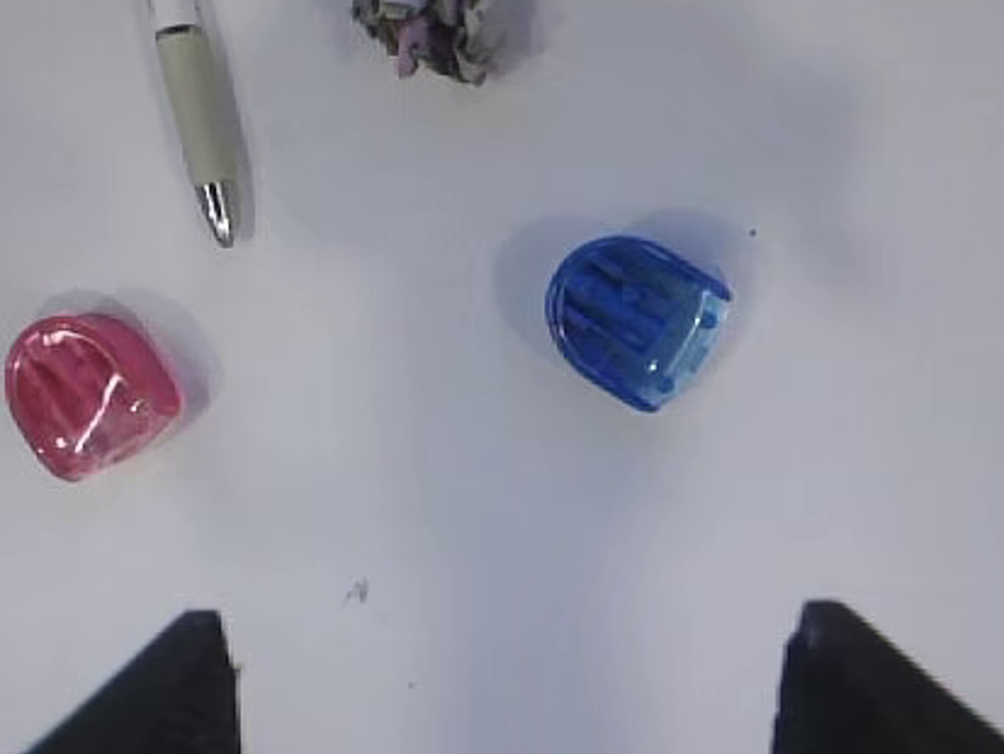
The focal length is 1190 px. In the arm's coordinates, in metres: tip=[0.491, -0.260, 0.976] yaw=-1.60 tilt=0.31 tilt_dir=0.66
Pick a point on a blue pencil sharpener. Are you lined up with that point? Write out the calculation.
Blue pencil sharpener: at (633, 312)
Going straight down, the gripper lands at: (625, 365)
Offset right in the image ≈ 0.002 m
Offset up in the image ≈ 0.012 m
Image right, in the arm's axes = (cos(yaw), sin(yaw)) = (cos(-1.60), sin(-1.60)) = (-0.029, -1.000)
Image up, in the arm's axes = (-sin(yaw), cos(yaw)) = (1.000, -0.029)
Move = offset right · image right + offset up · image up = 0.002 · (-0.029, -1.000) + 0.012 · (1.000, -0.029) = (0.012, -0.002) m
New position = tip + move = (0.491, -0.260) + (0.012, -0.002) = (0.503, -0.262) m
Distance to move = √(0.012² + (-0.002)²) = 0.012 m
Lined up (within 0.02 m)? 0.012 < 0.02, so yes
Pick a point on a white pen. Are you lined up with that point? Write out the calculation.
White pen: at (200, 100)
Going straight down, the gripper lands at: (625, 365)
Offset right in the image ≈ -0.109 m
Offset up in the image ≈ 0.062 m
Image right, in the arm's axes = (cos(yaw), sin(yaw)) = (cos(-1.60), sin(-1.60)) = (-0.029, -1.000)
Image up, in the arm's axes = (-sin(yaw), cos(yaw)) = (1.000, -0.029)
Move = offset right · image right + offset up · image up = -0.109 · (-0.029, -1.000) + 0.062 · (1.000, -0.029) = (0.065, 0.107) m
New position = tip + move = (0.491, -0.260) + (0.065, 0.107) = (0.556, -0.153) m
Distance to move = √(0.065² + 0.107²) = 0.125 m
Lined up (within 0.02 m)? 0.125 ≥ 0.02, so no
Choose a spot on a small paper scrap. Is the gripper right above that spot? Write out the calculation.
Small paper scrap: at (421, 8)
Going straight down, the gripper lands at: (625, 365)
Offset right in the image ≈ -0.048 m
Offset up in the image ≈ 0.082 m
Image right, in the arm's axes = (cos(yaw), sin(yaw)) = (cos(-1.60), sin(-1.60)) = (-0.029, -1.000)
Image up, in the arm's axes = (-sin(yaw), cos(yaw)) = (1.000, -0.029)
Move = offset right · image right + offset up · image up = -0.048 · (-0.029, -1.000) + 0.082 · (1.000, -0.029) = (0.083, 0.046) m
New position = tip + move = (0.491, -0.260) + (0.083, 0.046) = (0.574, -0.214) m
Distance to move = √(0.083² + 0.046²) = 0.095 m
Lined up (within 0.02 m)? 0.095 ≥ 0.02, so no
